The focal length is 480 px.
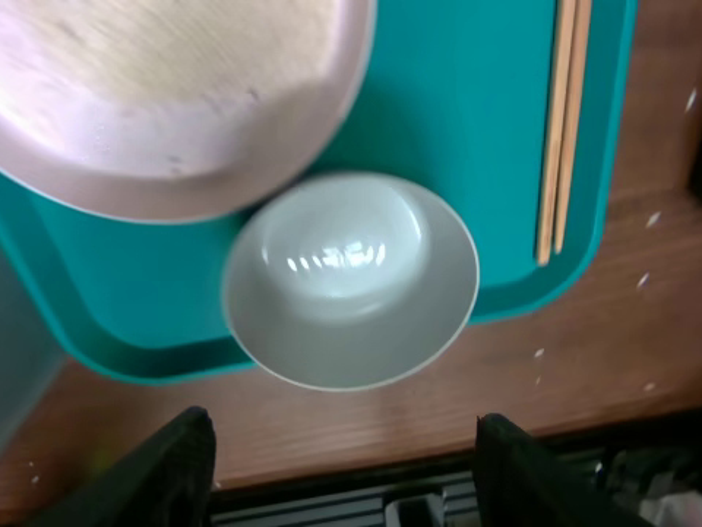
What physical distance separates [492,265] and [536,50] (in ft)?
0.385

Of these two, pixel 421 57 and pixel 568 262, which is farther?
pixel 568 262

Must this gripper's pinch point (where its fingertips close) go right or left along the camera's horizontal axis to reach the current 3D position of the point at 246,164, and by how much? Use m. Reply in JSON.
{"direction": "left", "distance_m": 0.048}

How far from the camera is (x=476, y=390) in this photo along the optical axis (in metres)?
0.337

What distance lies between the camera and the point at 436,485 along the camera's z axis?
36.2cm

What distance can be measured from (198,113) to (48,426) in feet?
0.775

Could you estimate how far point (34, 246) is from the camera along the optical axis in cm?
23.2

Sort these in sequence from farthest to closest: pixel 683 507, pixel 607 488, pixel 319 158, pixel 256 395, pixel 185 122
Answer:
1. pixel 607 488
2. pixel 683 507
3. pixel 256 395
4. pixel 319 158
5. pixel 185 122

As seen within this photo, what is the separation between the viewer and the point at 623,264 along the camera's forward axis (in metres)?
0.298

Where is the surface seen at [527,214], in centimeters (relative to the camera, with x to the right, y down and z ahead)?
(9.9, -2.8, 26.8)

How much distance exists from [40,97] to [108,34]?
0.041m

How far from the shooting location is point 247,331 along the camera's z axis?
23.3 centimetres

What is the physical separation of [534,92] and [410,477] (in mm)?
282

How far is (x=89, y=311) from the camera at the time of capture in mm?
262

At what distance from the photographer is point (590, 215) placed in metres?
0.259

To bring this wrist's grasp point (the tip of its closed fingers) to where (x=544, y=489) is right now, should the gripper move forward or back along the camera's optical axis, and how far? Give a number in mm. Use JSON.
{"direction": "back", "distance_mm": 30}

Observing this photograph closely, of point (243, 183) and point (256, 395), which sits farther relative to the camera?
point (256, 395)

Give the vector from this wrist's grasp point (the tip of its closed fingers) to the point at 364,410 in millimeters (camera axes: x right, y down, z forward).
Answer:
(12, 69, 239)

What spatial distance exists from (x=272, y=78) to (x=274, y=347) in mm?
131

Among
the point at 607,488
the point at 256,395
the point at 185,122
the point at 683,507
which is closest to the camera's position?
the point at 185,122

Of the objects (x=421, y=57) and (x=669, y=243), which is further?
(x=669, y=243)

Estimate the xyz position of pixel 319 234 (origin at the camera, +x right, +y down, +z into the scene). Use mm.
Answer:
(-17, -15, 255)

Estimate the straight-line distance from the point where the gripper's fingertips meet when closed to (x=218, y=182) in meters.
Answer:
0.163

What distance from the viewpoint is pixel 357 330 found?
279mm

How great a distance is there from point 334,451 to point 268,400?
7.3 centimetres

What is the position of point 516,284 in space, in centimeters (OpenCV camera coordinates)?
(10.1, 1.3, 29.0)

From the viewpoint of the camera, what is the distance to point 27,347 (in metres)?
0.231
